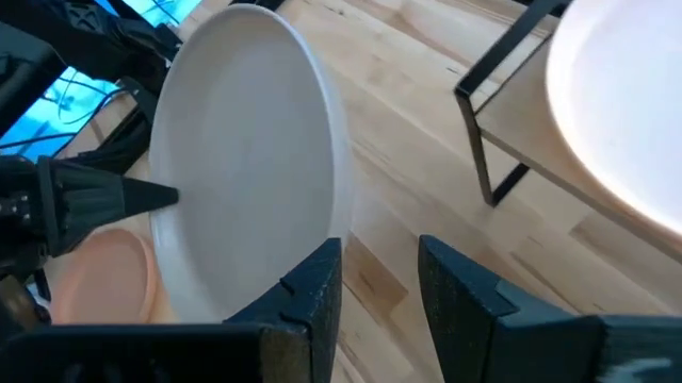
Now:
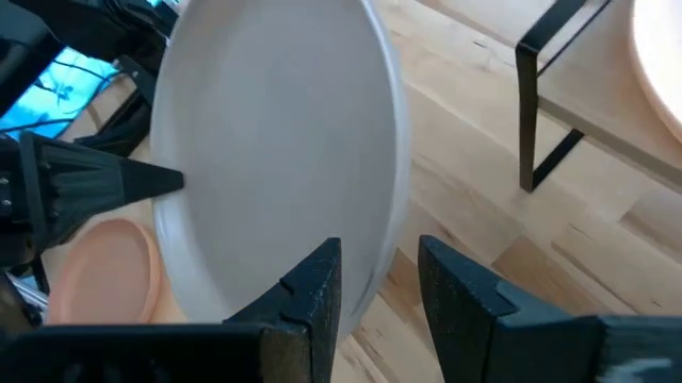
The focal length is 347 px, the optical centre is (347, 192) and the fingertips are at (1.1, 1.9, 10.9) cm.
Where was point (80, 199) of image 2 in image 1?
[88, 213]
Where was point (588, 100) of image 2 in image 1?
[519, 134]
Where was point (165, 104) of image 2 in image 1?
[165, 130]
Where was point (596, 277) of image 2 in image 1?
[549, 283]
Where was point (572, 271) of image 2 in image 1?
[529, 278]
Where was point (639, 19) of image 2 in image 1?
[552, 77]
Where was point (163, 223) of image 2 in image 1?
[159, 235]
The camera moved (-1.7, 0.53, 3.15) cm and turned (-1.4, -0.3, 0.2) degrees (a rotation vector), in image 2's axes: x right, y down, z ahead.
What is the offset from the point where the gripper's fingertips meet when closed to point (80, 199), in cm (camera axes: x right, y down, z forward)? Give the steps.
In image 1: (88, 213)
Lens distortion: small
Corrected for the turn = (88, 213) rotated by (1.4, 0.3, -0.2) degrees = (91, 205)
Shift in x = 91 − 80 = 11 px
Pixels from centre = 91 − 347 = -256 px
Depth = (focal length × move right − pixels from centre × move ahead) / shift = (347 × (-1.7) − (-256) × 3.15) / 11 = (-589.9 − (-806.4)) / 11 = 216.5 / 11 = 19.7 cm
Right of the camera ≈ -15.4 cm
Down from the camera ≈ 0.4 cm
Offset = (right, down, depth) − fingertips = (-15.4, 0.4, 19.7) − (1.1, 1.9, 10.9) = (-16.5, -1.5, 8.8) cm
If I closed now, would that point be between the fingertips? no
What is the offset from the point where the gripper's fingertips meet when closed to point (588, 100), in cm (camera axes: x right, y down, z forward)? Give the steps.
In image 1: (519, 134)
Lens distortion: small
Corrected for the turn = (519, 134) rotated by (1.4, 0.3, -0.2) degrees = (522, 124)
Shift in x = 522 − 588 = -66 px
Pixels from centre = 522 − 347 = 175 px
Depth = (focal length × move right − pixels from centre × move ahead) / shift = (347 × (-1.7) − 175 × 3.15) / (-66) = (-589.9 − 551.25) / (-66) = -1141.15 / (-66) = 17.3 cm
Right of the camera ≈ 12.2 cm
Down from the camera ≈ -4.6 cm
Offset = (right, down, depth) − fingertips = (12.2, -4.6, 17.3) − (1.1, 1.9, 10.9) = (11.1, -6.5, 6.4) cm
If I closed now, would that point be between the fingertips? no
